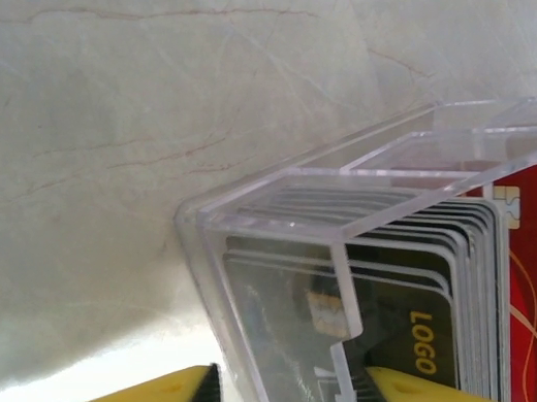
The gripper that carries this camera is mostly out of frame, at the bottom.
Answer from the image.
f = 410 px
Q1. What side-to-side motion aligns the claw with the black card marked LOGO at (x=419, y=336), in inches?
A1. Right by 1.0 inches

